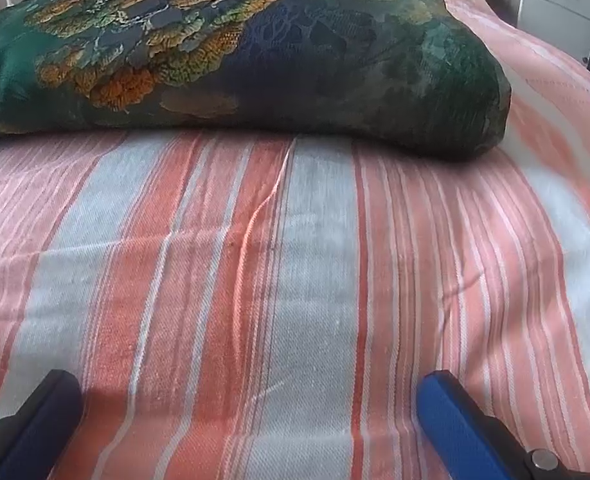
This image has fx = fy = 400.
> Judge whether the spot at (576,116) lies more than 11 cm away from the camera. True or false?
true
> Distance of the spot at (530,53) from the lens?
41.3 cm
> Which is nearer to us in this shot, the spot at (20,396) or the spot at (73,141)?
the spot at (20,396)
> Give me the range from the camera to the spot at (392,377).
9.4 cm
> Which lies at a shorter distance from the camera: the spot at (572,408) or the spot at (23,452)?
the spot at (23,452)
> need distance the spot at (73,141) to the spot at (23,452)
14.5 cm
